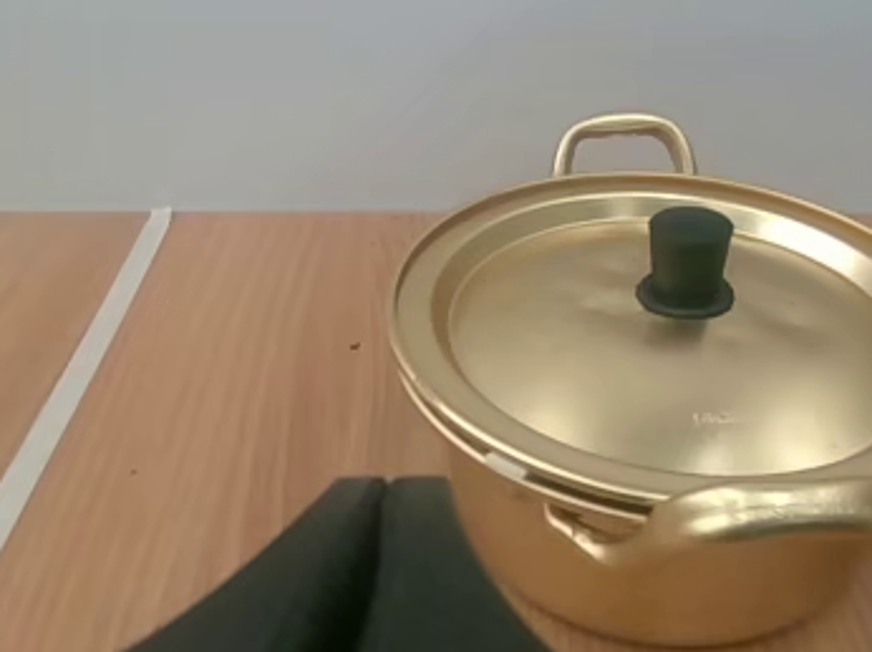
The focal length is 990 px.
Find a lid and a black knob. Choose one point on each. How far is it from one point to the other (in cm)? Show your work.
Lid: at (540, 328), depth ≈ 28.0 cm
Black knob: at (689, 260), depth ≈ 27.0 cm
Gap across the image ≈ 4.5 cm
Depth gap = 28.0 − 27.0 = 1.0 cm
Distance = √(gap across the image² + depth gap²) = √(4.5² + 1.0²) = 4.6 cm
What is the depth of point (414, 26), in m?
0.44
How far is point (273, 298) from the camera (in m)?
0.42
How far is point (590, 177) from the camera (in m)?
0.35
